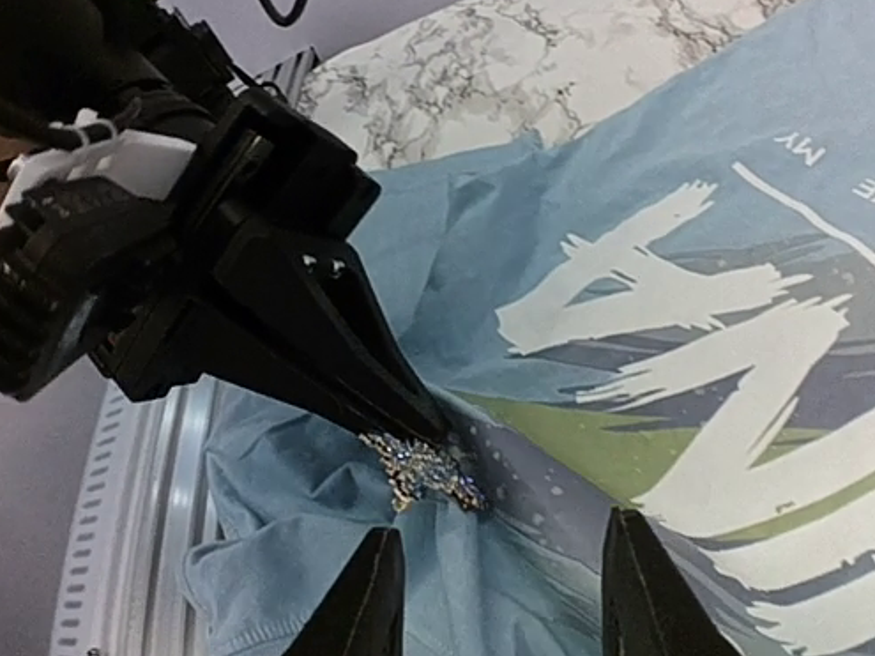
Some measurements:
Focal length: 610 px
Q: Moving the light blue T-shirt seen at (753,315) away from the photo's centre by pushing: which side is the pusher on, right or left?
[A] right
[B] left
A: B
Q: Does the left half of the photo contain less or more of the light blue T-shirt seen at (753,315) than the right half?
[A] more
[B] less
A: B
